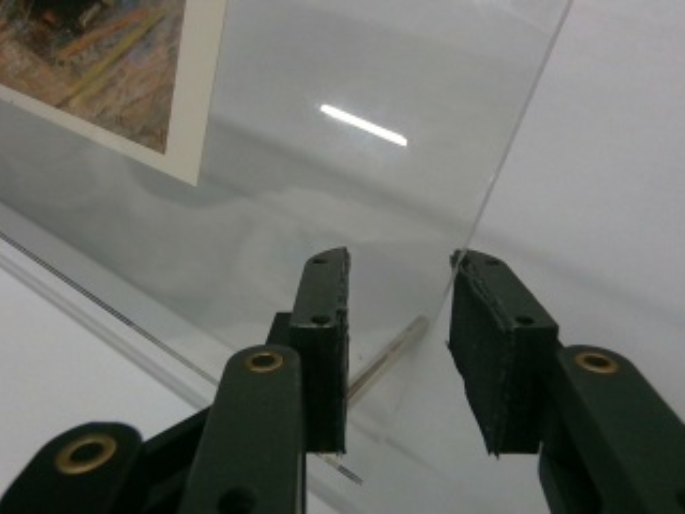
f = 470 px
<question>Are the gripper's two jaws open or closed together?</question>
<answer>The jaws are open, with a gap between them.</answer>
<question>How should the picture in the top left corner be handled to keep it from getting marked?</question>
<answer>Hold it by its pale border and avoid touching or bending the printed part.</answer>
<question>Which is farther out, the surface at (260, 384) or the surface at (384, 213)? Reply in plain English.</question>
<answer>It's the surface at (384, 213).</answer>
<question>Depth reading at the surface at (347, 144), in inches? Reply in plain English.</question>
<answer>Roughly 9.2 in from the viewpoint.</answer>
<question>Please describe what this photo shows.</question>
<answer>Two black gripper fingers reach in from the bottom over a pale surface with a clear, shiny sheet or panel. Part of a colourful picture with a cream border shows in the top left corner. A bright streak of reflected light is visible on the clear material.</answer>
<question>What is the depth value of the point at (386, 358), in inches? Reply in plain English.</question>
<answer>About 6.5 in.</answer>
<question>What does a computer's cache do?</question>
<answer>A cache keeps frequently used data close at hand so the computer can get it faster.</answer>
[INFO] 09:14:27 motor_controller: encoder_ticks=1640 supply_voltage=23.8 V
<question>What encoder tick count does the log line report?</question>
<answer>The log line reports 1640 encoder ticks.</answer>
